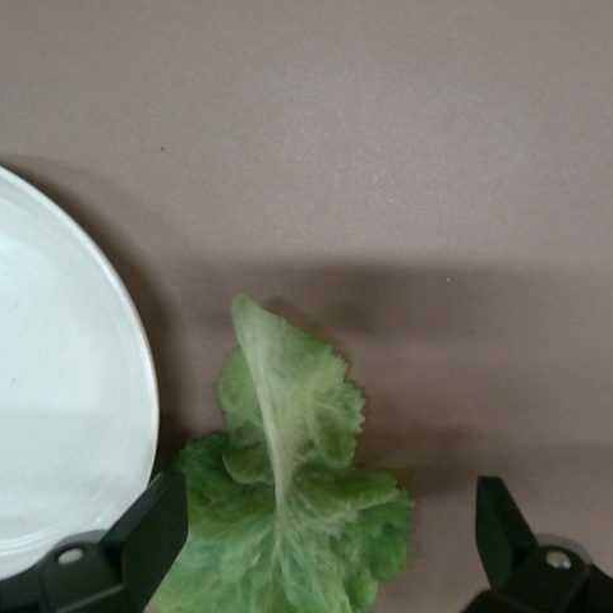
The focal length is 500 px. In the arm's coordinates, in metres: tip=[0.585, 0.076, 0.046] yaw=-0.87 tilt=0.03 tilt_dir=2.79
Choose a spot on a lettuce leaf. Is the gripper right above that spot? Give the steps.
Lettuce leaf: pixel (291, 521)
Spot straight below the gripper: (343, 442)
Gap right in the image ≈ -0.022 m
Gap up in the image ≈ -0.034 m
Image right, in the arm's axes = (cos(yaw), sin(yaw)) = (cos(-0.87), sin(-0.87)) = (0.645, -0.764)
Image up, in the arm's axes = (-sin(yaw), cos(yaw)) = (0.764, 0.645)
Move = gap right × image right + gap up × image up = -0.022 × (0.645, -0.764) + (-0.034) × (0.764, 0.645) = (-0.040, -0.005) m
New position = tip + move = (0.585, 0.076) + (-0.040, -0.005) = (0.545, 0.071) m
Distance to move = √((-0.040)² + (-0.005)²) = 0.040 m
Lined up (within 0.02 m)? 0.040 ≥ 0.02, so no
